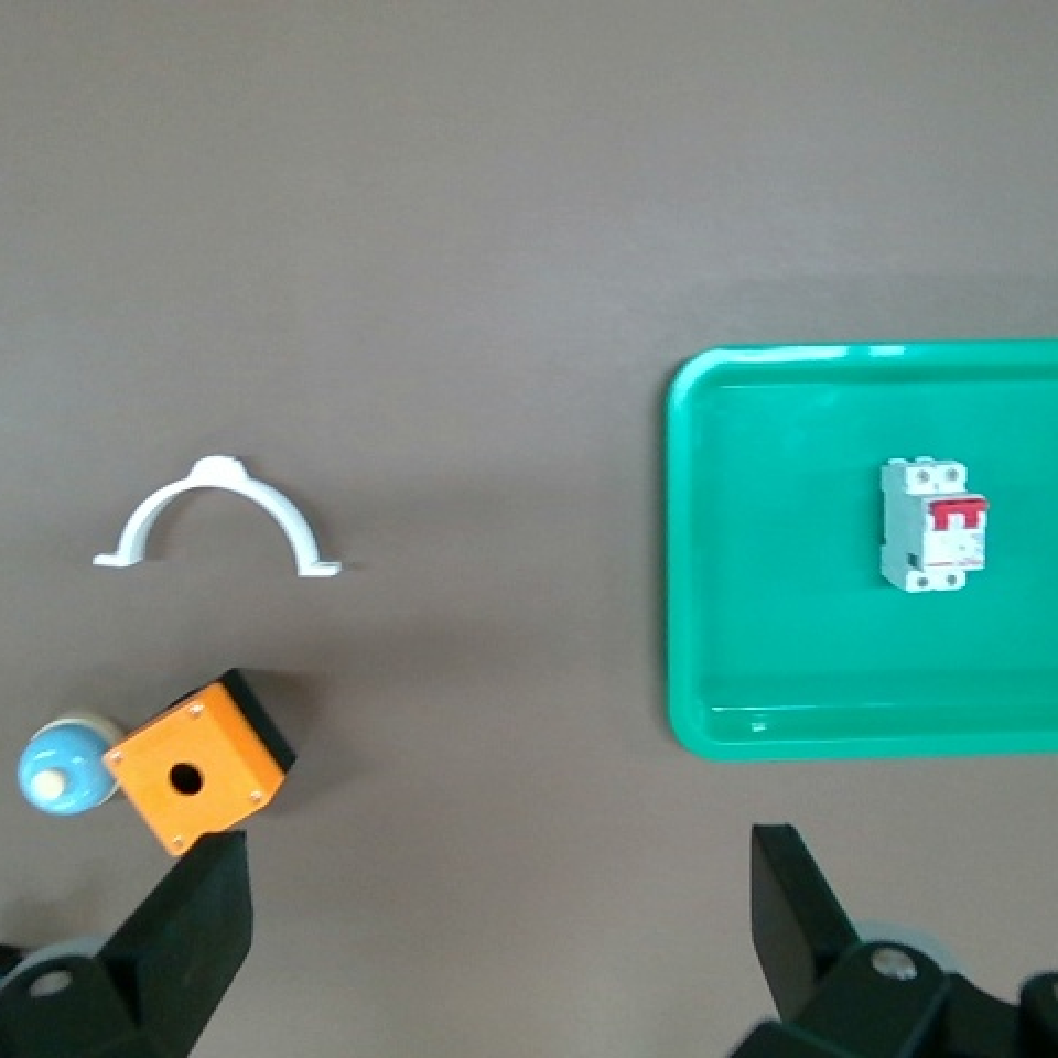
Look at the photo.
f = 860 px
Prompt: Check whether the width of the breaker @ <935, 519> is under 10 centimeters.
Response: yes

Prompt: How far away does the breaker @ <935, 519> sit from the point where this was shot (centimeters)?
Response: about 48.9 centimeters

